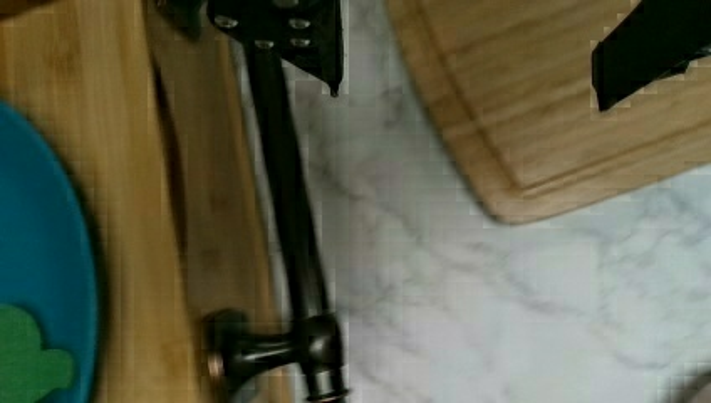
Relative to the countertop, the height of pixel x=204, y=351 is 11.8 cm.
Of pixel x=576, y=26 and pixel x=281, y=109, pixel x=576, y=26 is lower.
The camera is 35.9 cm above the countertop.
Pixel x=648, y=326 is 0.0 cm above the countertop.
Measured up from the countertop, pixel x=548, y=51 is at 1.7 cm.
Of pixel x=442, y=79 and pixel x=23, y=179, pixel x=23, y=179 is higher.
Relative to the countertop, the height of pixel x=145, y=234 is 13.3 cm.
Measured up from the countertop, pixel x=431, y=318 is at 0.0 cm.
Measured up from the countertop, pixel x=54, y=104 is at 13.3 cm.
